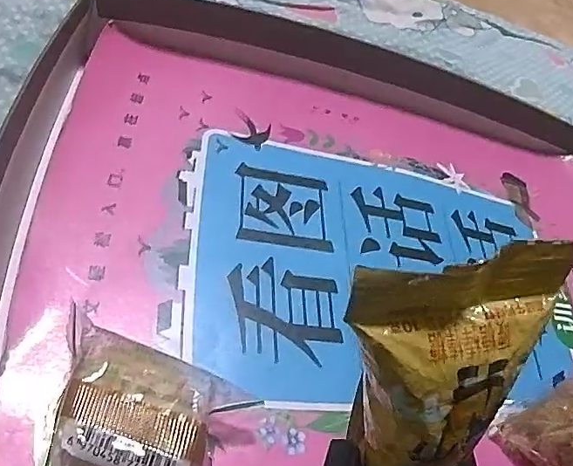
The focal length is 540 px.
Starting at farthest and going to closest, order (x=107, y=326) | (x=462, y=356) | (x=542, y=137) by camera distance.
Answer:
(x=542, y=137), (x=107, y=326), (x=462, y=356)

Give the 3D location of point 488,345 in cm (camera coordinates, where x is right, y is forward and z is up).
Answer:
(3.0, 7.4, -1.6)

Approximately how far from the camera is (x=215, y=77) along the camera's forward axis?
242mm

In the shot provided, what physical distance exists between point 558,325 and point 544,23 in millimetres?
371

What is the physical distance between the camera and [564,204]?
279 mm

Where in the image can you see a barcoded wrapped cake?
[127, 429]

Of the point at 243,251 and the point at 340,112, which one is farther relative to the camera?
the point at 340,112

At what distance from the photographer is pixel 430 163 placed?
0.848 feet

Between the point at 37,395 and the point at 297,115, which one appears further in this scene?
the point at 297,115

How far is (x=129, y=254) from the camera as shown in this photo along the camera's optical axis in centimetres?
17.6

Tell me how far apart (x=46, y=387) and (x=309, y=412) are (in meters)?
0.081

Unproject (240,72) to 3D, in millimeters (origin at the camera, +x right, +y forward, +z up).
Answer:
(-24, 249, 76)

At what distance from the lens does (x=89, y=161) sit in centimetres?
19.1

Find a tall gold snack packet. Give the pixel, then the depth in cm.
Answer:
[441,351], 7.4 cm

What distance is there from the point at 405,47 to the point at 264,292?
8.73 inches

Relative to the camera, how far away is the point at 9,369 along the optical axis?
0.139 metres

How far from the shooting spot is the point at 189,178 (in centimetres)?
20.4

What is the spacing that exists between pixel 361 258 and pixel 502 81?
0.735 feet

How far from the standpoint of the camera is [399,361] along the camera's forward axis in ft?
0.243
